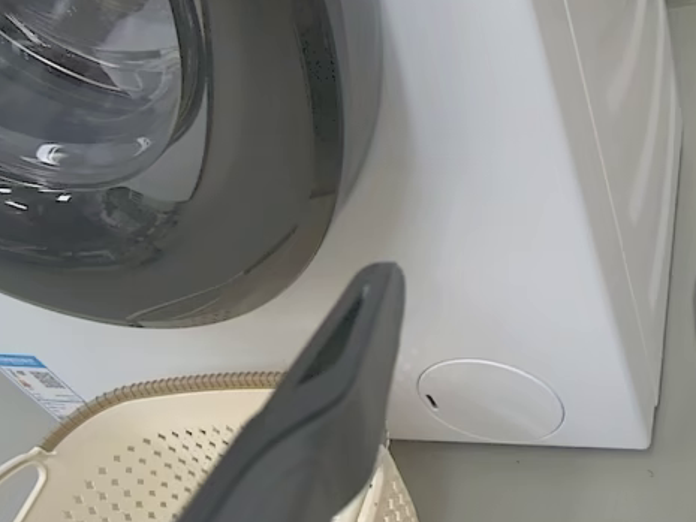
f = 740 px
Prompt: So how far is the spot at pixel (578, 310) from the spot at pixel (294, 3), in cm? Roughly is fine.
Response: Straight line: 23 centimeters.

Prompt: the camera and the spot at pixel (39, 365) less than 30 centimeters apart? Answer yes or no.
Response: No

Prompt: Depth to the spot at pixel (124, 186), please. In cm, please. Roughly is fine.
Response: Close to 43 centimeters.

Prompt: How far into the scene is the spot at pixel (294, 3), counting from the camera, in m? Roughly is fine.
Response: Roughly 0.28 meters from the viewpoint.

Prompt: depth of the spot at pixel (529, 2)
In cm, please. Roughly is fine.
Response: Somewhere near 29 centimeters.

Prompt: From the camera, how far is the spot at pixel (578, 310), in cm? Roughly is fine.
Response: Its depth is about 41 centimeters.

